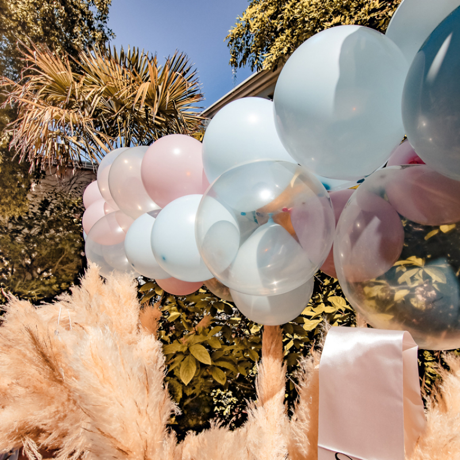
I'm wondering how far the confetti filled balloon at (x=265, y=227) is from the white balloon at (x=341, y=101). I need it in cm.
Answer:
29.6 cm.
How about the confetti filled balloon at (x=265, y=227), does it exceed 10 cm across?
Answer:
Yep.
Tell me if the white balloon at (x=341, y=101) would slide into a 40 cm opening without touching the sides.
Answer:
Yep.
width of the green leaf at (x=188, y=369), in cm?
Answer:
4.9 cm.
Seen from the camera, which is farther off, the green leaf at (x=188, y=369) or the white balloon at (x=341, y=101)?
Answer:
The green leaf.
